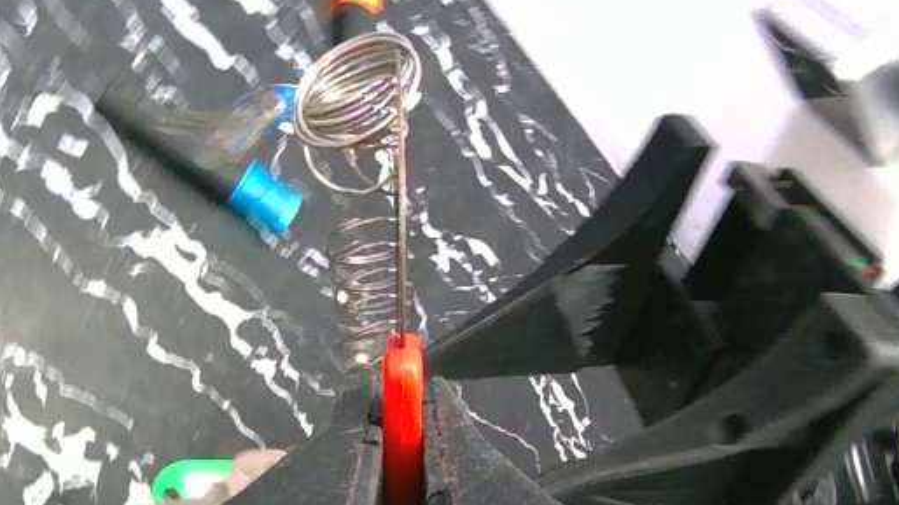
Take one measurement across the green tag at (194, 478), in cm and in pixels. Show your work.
True size ≈ 3.0 cm
Edges: (153, 484), (227, 474)
Apparent size = √((227 − 153)² + (484 − 474)²) = 75 px
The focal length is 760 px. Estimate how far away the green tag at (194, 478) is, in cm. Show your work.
Depth = focal length × true size ÷ apparent size = 760 × 3.0 ÷ 75 = 30.4 cm
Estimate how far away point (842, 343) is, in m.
0.187
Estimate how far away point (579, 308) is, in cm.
26.2
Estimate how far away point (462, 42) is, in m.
0.576
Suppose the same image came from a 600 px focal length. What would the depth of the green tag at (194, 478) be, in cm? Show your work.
Depth = focal length × true size ÷ apparent size = 600 × 3.0 ÷ 75 = 24.0 cm
